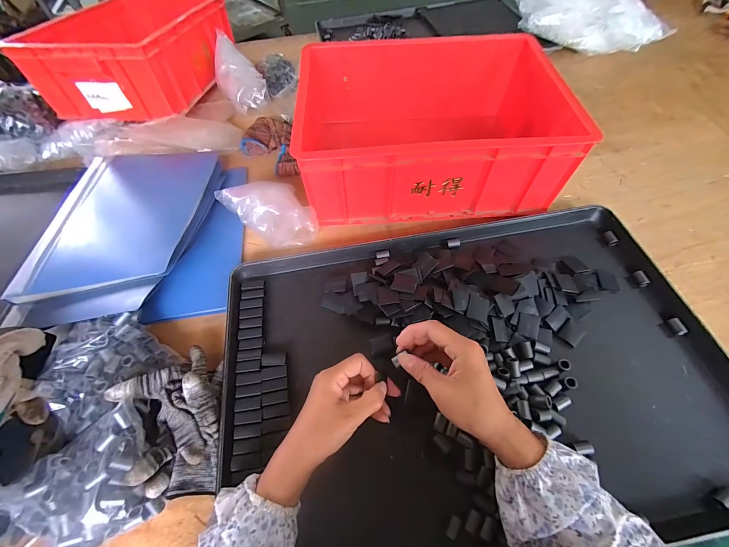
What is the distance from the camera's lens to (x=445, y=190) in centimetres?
47.5

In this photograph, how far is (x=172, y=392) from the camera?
0.356 metres

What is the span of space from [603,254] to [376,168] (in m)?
0.369

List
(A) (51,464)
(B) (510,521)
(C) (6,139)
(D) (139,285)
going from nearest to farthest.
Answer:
1. (B) (510,521)
2. (A) (51,464)
3. (D) (139,285)
4. (C) (6,139)

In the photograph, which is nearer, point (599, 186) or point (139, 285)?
point (139, 285)

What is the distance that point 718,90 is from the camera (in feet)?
2.209

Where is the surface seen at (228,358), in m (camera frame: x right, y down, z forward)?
(-0.173, 0.108, 0.397)

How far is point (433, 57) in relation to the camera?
58.8 cm

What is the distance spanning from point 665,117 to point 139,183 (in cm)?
103.2

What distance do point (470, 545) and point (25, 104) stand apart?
107.2 centimetres

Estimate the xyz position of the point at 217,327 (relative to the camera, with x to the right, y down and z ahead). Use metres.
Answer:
(-0.215, 0.079, 0.456)

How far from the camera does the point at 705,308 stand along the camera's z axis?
43.0 cm

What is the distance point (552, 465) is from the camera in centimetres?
25.8

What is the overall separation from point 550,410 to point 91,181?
2.520ft

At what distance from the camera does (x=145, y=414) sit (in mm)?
355

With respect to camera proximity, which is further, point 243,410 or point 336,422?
point 243,410

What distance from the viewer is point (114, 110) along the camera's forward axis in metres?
0.686

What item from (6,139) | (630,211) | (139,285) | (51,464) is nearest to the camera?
(51,464)

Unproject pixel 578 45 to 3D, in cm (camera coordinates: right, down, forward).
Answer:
(53.2, -56.6, 77.7)

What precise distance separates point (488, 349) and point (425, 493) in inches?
6.82

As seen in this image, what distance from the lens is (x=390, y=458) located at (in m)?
0.348

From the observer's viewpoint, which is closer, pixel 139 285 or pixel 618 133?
pixel 139 285

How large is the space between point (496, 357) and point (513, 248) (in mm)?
190
